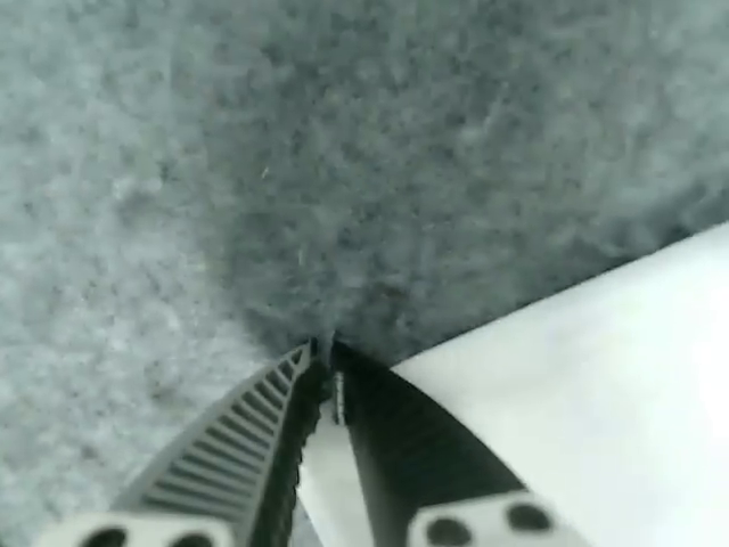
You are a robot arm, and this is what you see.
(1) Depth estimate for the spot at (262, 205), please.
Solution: 113 millimetres.
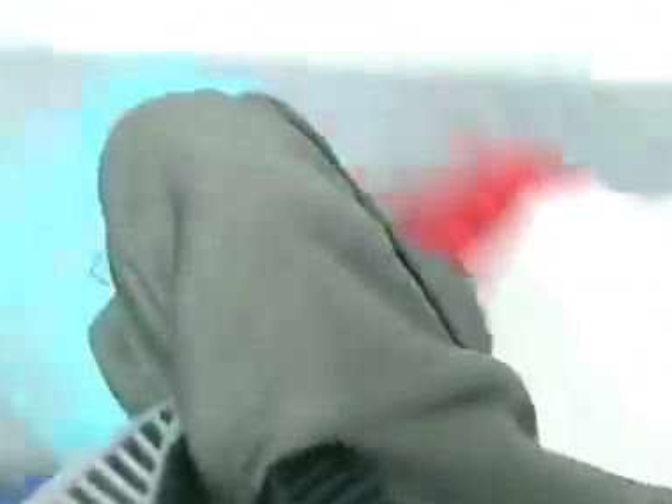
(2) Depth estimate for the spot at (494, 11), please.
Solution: 382 millimetres.
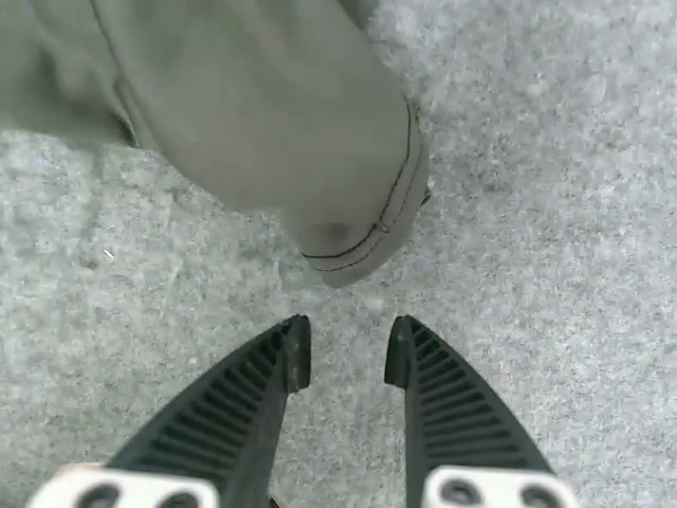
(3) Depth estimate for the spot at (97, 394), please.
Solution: 192 millimetres.
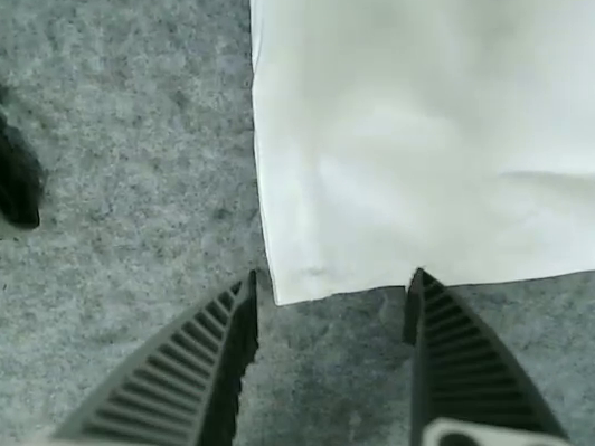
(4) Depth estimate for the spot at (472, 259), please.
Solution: 162 millimetres.
